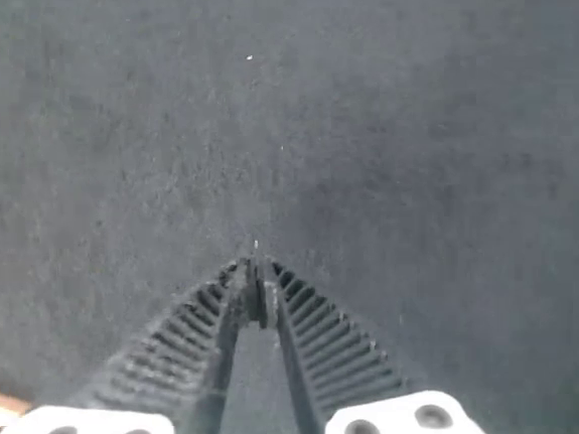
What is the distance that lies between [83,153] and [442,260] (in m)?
0.129

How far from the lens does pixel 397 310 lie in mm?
160

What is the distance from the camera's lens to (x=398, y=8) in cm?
15.7

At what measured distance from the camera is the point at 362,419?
0.249 feet

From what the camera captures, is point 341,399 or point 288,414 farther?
point 288,414

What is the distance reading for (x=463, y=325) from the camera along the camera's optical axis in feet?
0.527

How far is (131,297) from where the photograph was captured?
0.157m

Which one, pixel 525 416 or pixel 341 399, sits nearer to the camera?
pixel 341 399

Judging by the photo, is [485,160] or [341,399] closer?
[341,399]

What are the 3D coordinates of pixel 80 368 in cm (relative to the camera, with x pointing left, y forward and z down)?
(7.1, 15.8, 5.1)

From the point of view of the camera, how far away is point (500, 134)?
0.159 metres

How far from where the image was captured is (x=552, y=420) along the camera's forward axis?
0.534 feet

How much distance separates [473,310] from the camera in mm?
160

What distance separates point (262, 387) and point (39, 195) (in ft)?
0.328

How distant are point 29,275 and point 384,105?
13.4cm

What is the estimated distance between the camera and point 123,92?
0.512 ft

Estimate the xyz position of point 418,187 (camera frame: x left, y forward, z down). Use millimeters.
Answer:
(-45, 159, -10)

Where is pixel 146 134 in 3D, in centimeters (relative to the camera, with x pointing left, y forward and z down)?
(4.9, 15.6, -2.8)

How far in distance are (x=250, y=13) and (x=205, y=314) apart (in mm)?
106

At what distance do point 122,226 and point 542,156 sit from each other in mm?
147

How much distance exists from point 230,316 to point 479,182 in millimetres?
101
